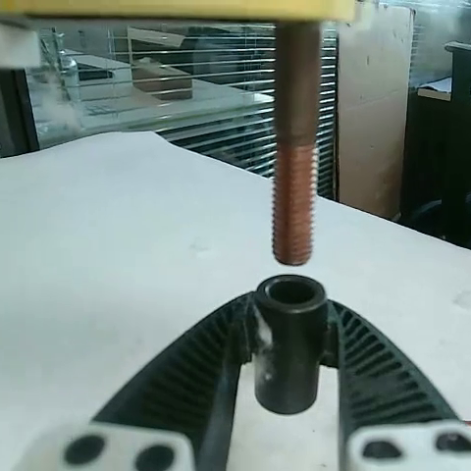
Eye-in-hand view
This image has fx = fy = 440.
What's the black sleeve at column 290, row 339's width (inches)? 0.9 inches.
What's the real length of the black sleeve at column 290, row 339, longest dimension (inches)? 1.6 inches.
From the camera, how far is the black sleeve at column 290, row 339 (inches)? 4.7 inches.
